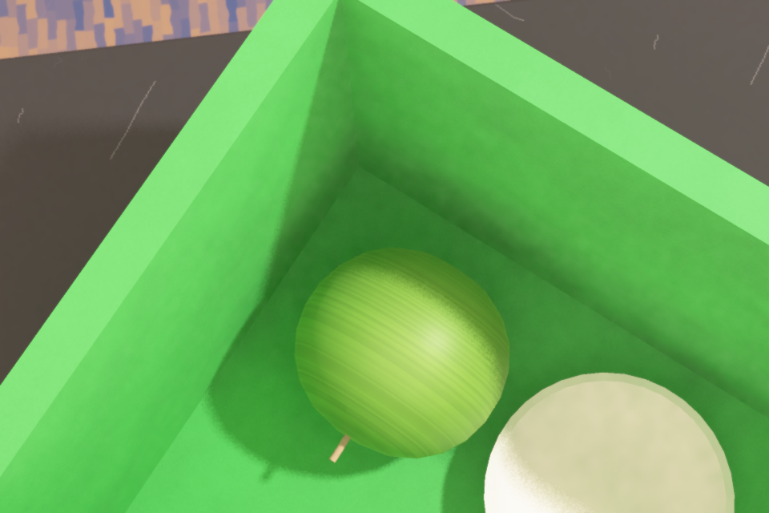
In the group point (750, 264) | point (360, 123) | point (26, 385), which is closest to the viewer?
point (26, 385)

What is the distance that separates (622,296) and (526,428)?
6.1 cm

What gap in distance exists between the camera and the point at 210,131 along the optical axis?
36.9 centimetres

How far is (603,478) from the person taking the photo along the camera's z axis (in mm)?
507

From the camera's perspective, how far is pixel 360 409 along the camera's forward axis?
454 millimetres

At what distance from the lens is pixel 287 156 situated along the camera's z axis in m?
0.430

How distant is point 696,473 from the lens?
500mm

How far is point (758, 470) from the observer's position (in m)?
0.511

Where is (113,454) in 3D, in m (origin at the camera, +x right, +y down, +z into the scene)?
(-0.089, 0.064, 0.442)

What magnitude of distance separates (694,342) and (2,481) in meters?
0.249

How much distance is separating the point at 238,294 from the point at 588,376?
13.2 cm

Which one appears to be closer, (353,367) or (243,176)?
(243,176)

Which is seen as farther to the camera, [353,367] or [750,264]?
[353,367]

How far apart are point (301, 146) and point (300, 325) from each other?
70 millimetres

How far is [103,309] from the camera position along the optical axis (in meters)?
0.358

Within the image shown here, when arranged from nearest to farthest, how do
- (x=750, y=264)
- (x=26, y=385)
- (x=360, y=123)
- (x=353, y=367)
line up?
(x=26, y=385), (x=750, y=264), (x=353, y=367), (x=360, y=123)

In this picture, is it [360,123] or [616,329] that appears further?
[616,329]

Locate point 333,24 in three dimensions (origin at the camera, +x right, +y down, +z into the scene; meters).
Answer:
(-0.015, -0.067, 0.391)

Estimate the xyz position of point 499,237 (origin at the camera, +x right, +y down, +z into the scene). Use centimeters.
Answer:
(4.3, -0.7, 51.2)

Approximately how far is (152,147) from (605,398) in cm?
20.5

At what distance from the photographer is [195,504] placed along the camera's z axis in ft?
1.675

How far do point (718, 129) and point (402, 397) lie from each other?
0.617 ft

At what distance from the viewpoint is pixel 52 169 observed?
54.5cm
